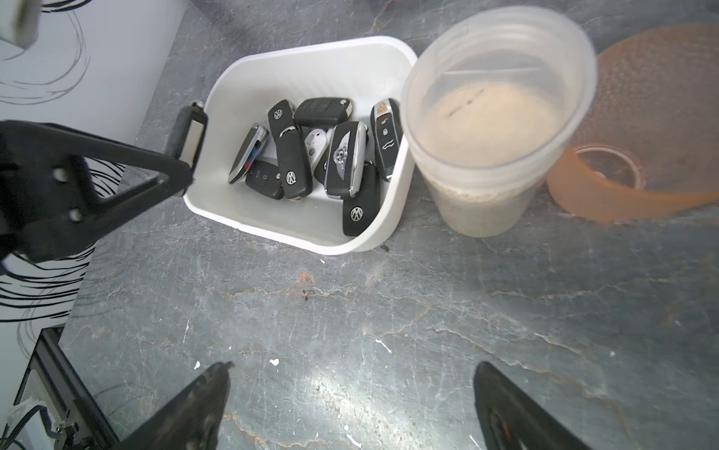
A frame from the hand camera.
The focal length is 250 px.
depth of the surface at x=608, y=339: 0.15 m
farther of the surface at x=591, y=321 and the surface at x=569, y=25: The surface at x=591, y=321
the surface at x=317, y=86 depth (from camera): 0.27 m
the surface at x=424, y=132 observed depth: 0.10 m
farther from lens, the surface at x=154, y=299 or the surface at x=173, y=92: The surface at x=173, y=92
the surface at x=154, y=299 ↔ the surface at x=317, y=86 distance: 0.36 m
